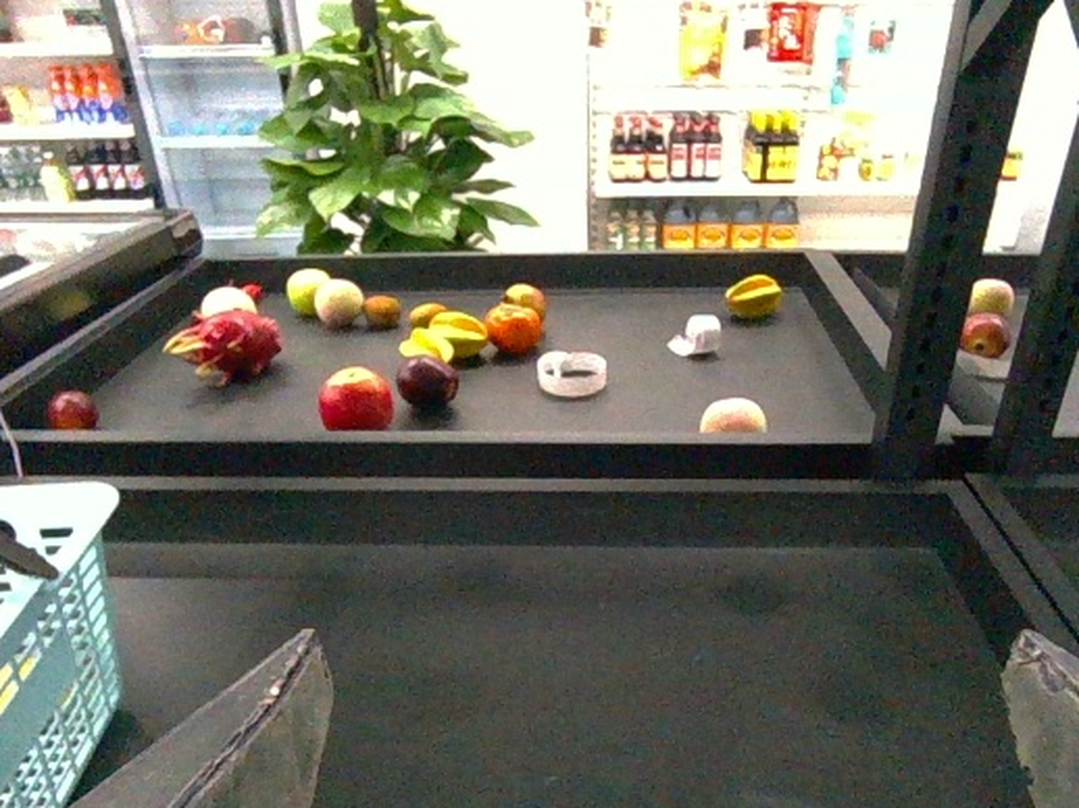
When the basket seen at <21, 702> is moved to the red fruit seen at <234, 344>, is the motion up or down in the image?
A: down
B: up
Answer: B
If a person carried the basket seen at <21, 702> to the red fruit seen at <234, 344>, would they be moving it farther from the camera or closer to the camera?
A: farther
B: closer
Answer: A
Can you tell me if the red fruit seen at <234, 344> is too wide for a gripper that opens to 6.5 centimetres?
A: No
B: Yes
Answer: B
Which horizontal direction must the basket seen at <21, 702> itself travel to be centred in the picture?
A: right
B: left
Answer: A
